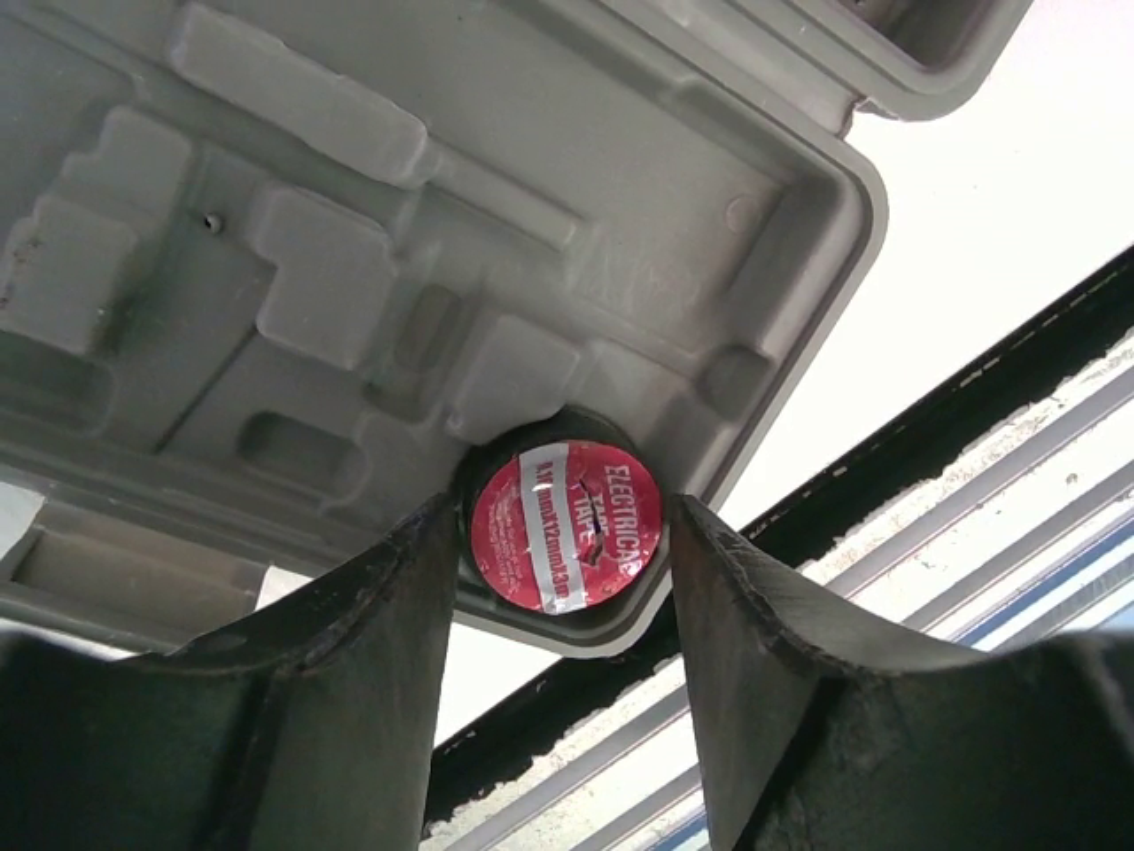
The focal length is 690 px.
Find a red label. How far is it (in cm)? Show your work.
Pixel: (564, 530)
Edges: (472, 527), (661, 527)
Span in the image = 661 - 472 = 189 px
Real span ≈ 4.1 cm
Distance = focal length × real span / span in the image = 690 × 4.1 / 189 = 15.0 cm
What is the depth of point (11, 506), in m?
0.143
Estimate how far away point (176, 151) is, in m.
0.116
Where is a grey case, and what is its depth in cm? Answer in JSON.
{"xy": [328, 243], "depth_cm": 12.3}
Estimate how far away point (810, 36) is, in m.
0.121
